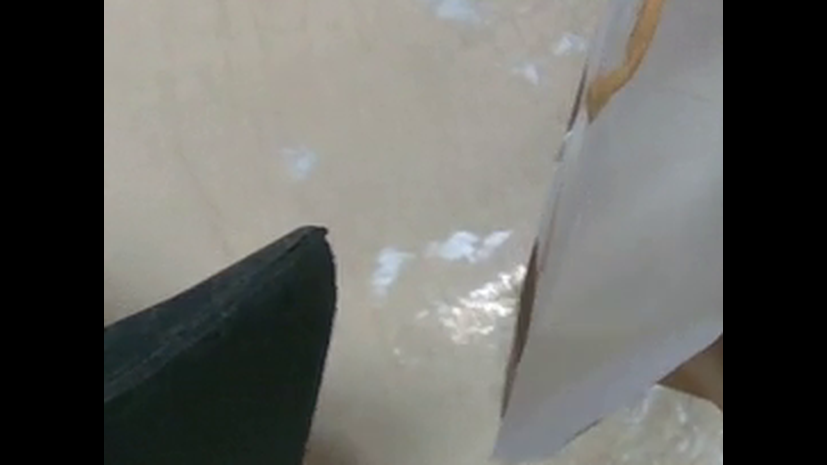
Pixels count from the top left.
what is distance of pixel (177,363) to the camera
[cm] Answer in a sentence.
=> The depth is 9.9 cm.
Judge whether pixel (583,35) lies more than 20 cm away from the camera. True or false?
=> true
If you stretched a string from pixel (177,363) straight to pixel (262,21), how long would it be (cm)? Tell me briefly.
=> Straight line: 39.6 cm.
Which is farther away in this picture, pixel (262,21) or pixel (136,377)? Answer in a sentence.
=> Pixel (262,21), it's more distant.
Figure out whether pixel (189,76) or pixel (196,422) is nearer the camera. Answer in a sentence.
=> Pixel (196,422) is the nearer one.
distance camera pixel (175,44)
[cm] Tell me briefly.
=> About 48.0 cm from the camera.
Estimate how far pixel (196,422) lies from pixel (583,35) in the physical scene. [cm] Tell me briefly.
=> Around 37.3 cm.
